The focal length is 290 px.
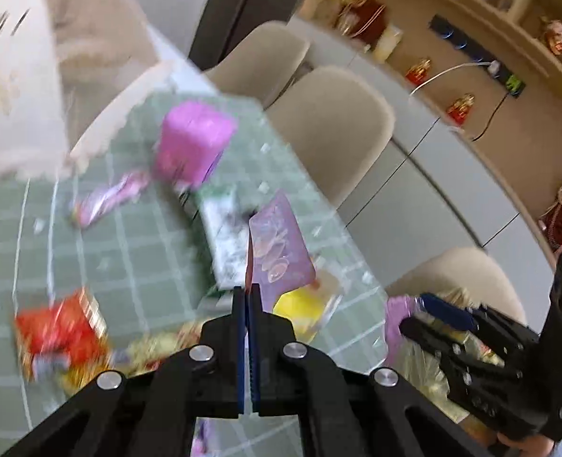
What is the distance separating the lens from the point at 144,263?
281 mm

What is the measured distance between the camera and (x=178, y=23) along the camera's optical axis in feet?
5.073

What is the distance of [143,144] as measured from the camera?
1.267 ft

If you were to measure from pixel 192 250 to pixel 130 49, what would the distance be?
463 mm

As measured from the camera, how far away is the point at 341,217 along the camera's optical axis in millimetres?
1233

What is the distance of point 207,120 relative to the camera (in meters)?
0.329

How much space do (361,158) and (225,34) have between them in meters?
1.261

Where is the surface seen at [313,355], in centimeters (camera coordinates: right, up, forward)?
(1.0, -3.8, 8.1)

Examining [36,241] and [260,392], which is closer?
[260,392]

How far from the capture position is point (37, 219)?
239mm

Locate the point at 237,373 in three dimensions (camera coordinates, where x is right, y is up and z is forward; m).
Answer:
(-0.011, -0.041, 0.075)

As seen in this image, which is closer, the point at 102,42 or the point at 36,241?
the point at 36,241

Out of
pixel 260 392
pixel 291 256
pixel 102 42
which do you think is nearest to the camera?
pixel 260 392

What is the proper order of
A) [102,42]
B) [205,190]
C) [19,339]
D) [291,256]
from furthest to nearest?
[102,42] → [205,190] → [19,339] → [291,256]

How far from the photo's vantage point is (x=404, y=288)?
1.743 feet

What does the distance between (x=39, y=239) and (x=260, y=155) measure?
1.223 ft

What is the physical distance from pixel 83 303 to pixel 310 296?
0.235m

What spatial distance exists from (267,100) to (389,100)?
50.1cm

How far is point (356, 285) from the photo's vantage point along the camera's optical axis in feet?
1.347

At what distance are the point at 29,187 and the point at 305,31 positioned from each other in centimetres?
125.8

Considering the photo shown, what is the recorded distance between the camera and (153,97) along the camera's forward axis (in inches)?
18.48

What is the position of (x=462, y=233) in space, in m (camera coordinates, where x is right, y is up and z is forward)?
(0.630, -0.019, 0.866)

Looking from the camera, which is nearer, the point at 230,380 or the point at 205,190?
the point at 230,380
